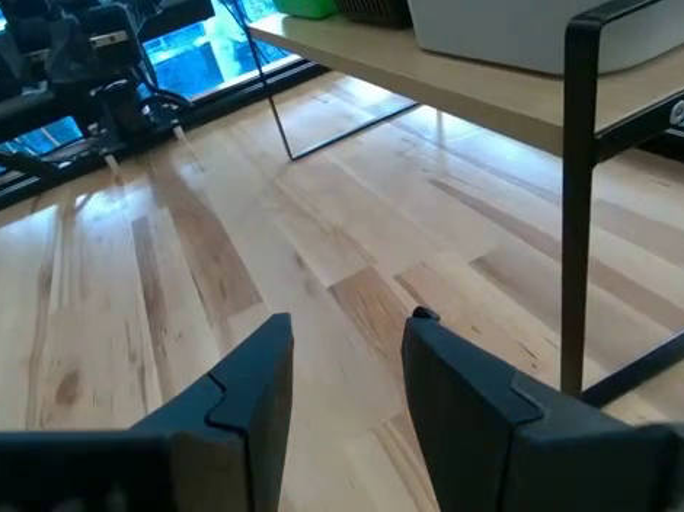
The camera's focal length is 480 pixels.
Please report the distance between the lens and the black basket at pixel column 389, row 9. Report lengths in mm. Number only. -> 285
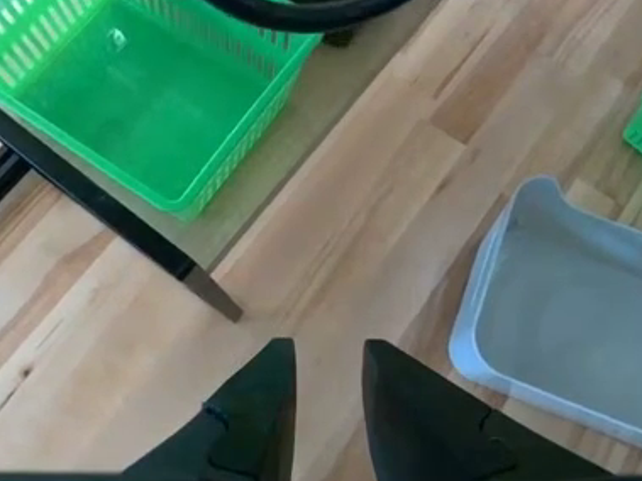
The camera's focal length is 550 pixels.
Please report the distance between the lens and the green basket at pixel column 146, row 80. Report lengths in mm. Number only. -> 316
